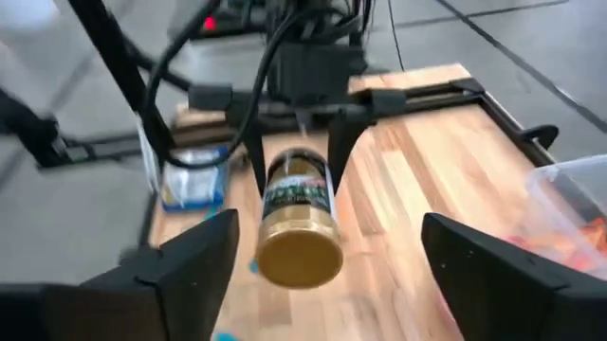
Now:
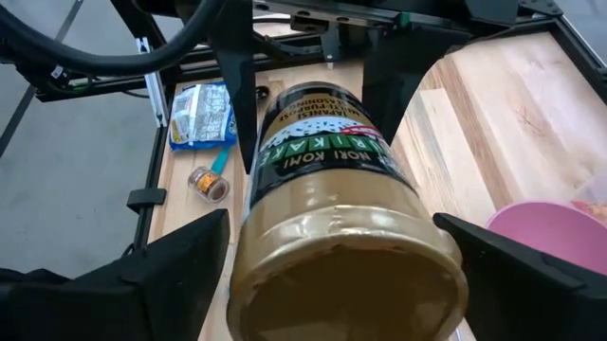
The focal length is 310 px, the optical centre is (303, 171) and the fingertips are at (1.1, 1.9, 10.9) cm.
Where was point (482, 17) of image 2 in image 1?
[381, 109]
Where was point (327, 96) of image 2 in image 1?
[301, 160]
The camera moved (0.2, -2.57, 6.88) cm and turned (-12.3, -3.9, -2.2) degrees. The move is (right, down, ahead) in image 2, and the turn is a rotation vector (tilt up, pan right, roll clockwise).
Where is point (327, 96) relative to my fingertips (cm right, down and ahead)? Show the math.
In image 1: (301, 160)
Lens distortion: small, but the point shifts too little to triangulate reliably
Estimated depth ≈ 13.1 cm
Right of the camera = (x - centre x) · depth / focal length = (327 - 303) · 13.1 / 310 = 1.0 cm
Down from the camera = (y - centre y) · depth / focal length = (96 - 171) · 13.1 / 310 = -3.2 cm
From the fingertips = (right, down, depth) - fingertips = (1.0, -3.2, 13.1) - (1.1, 1.9, 10.9) = (-0.1, -5.1, 2.2) cm
Between the fingers? no
